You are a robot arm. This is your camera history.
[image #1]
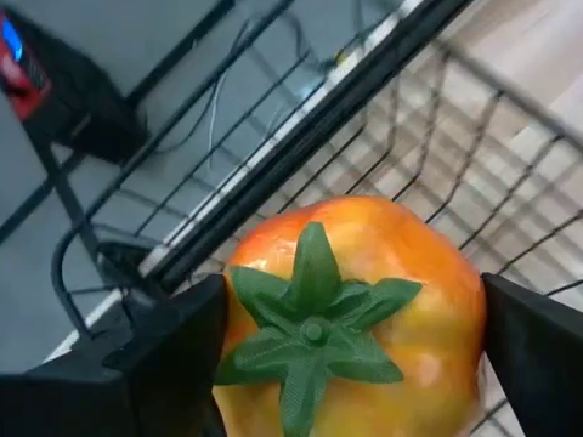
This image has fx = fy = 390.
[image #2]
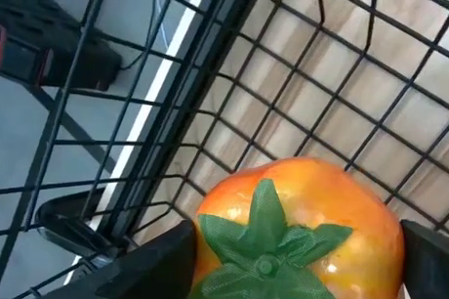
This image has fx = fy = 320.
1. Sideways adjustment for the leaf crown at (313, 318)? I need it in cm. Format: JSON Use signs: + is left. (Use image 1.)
{"left_cm": 1.1}
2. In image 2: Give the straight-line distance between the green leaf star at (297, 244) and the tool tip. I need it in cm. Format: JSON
{"result_cm": 2.2}
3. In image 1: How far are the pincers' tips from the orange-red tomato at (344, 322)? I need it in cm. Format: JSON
{"result_cm": 2.2}
